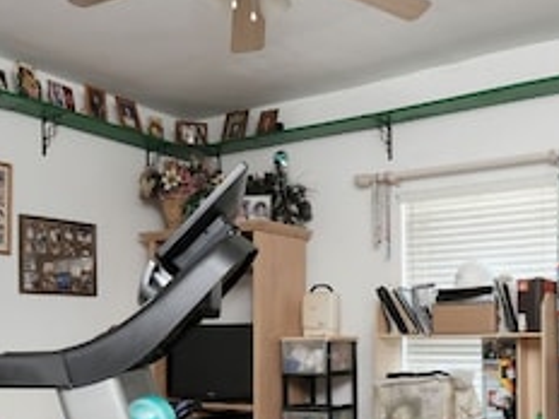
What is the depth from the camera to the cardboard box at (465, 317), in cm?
361.1
